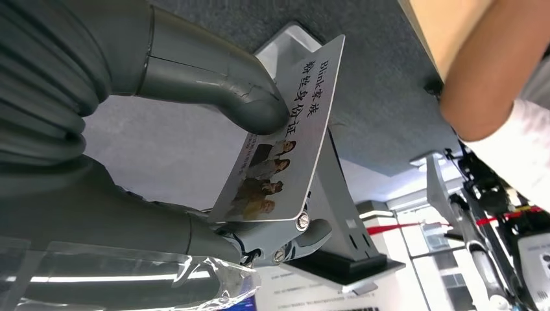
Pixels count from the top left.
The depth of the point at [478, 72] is thirty-seven centimetres.
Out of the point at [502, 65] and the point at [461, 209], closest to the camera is the point at [502, 65].
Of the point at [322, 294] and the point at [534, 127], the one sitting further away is the point at [322, 294].
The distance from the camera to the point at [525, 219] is one hundred fifty-two centimetres.
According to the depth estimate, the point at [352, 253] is eighty-nine centimetres from the camera.
